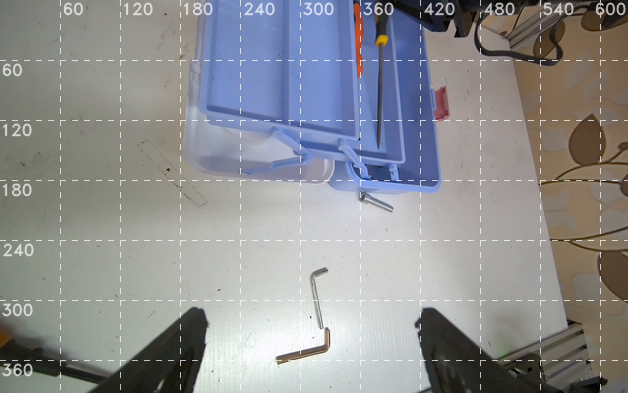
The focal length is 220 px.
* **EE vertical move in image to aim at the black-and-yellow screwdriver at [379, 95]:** up
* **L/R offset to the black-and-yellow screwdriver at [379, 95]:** 3.5 in right
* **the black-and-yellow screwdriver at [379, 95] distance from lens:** 10.8 in
